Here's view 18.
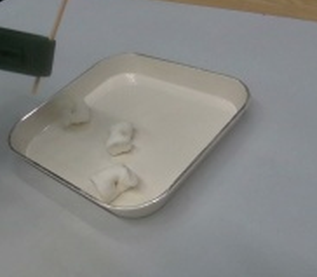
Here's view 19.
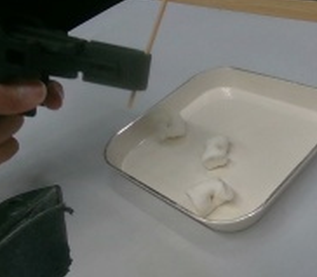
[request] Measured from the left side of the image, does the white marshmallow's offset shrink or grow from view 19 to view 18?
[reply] shrink
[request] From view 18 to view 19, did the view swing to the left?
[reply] yes
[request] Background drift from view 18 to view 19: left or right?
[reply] right
